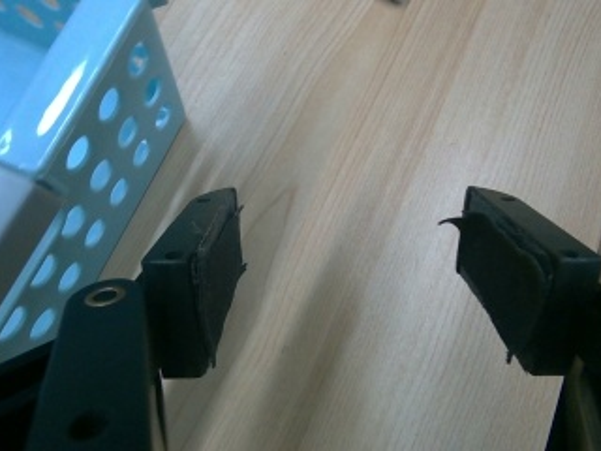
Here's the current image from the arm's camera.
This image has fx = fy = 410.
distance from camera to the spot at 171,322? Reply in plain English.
The distance from the camera to the spot at 171,322 is 7.7 centimetres.
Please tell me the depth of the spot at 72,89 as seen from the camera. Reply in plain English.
The depth of the spot at 72,89 is 8.0 centimetres.
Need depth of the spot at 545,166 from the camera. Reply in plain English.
The range from the camera to the spot at 545,166 is 17.0 centimetres.
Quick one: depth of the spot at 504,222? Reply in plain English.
The range from the camera to the spot at 504,222 is 8.7 centimetres.
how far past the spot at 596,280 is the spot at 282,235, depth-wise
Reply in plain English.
The front-to-back separation from the spot at 596,280 back to the spot at 282,235 is 8.8 centimetres.
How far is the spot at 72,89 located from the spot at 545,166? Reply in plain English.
The spot at 72,89 and the spot at 545,166 sit about 17.5 centimetres from each other.
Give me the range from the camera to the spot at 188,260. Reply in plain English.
Relative to the camera, the spot at 188,260 sits at a depth of 7.5 centimetres.
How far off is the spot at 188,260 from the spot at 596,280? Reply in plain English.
The straight-line distance between the spot at 596,280 and the spot at 188,260 is 7.3 centimetres.
